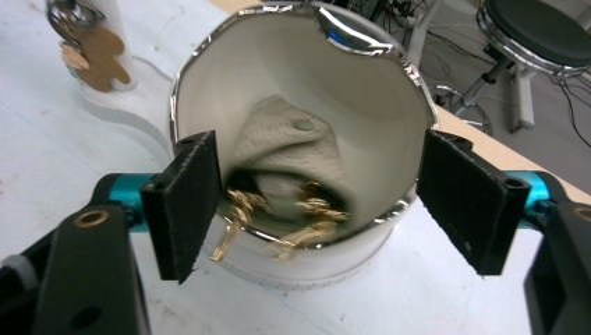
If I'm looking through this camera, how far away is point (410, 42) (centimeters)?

Around 152.4 centimeters

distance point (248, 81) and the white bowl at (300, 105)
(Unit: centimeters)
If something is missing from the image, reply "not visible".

Around 3.7 centimeters

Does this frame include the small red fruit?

No

